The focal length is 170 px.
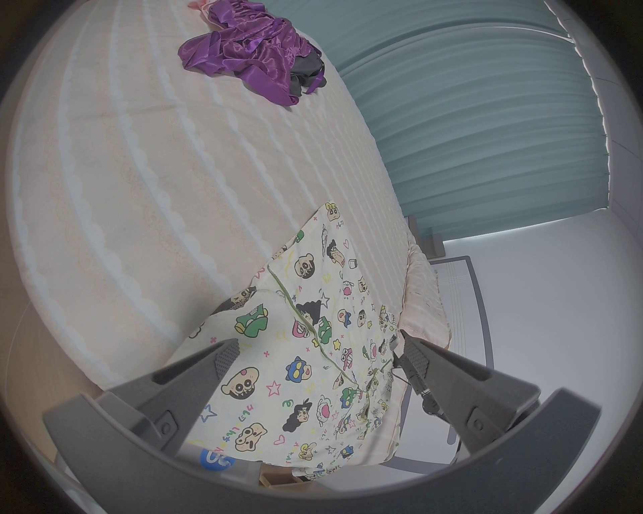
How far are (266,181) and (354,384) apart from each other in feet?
1.466

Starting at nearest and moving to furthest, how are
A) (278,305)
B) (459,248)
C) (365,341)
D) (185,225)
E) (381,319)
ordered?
(185,225)
(278,305)
(365,341)
(381,319)
(459,248)

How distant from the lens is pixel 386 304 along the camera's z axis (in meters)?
0.580

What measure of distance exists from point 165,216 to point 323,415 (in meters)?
0.388

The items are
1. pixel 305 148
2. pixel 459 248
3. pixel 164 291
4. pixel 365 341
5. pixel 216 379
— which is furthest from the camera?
pixel 459 248

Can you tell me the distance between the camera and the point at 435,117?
90.7 centimetres

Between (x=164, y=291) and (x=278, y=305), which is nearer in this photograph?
(x=164, y=291)

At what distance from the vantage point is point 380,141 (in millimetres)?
1195

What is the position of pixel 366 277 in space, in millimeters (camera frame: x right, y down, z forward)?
(129, 58, 473)

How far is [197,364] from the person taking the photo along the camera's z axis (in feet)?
0.185

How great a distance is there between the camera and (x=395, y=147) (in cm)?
118.2

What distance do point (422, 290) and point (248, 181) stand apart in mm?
934

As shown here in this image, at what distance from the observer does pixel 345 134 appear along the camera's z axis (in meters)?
0.576

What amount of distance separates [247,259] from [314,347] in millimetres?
177

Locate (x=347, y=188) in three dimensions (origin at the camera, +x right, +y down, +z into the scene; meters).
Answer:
(0.080, -0.198, 0.480)

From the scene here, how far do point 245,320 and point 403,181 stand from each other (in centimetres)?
158.5

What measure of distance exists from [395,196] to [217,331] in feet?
4.173

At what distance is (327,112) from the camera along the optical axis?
1.609 feet

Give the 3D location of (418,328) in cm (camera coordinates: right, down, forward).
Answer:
(46.2, 33.6, 71.5)

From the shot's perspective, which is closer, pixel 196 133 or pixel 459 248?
pixel 196 133

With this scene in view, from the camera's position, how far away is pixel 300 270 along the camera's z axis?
0.883 feet

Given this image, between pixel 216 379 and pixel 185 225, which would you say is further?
pixel 185 225

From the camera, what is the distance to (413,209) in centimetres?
149.2
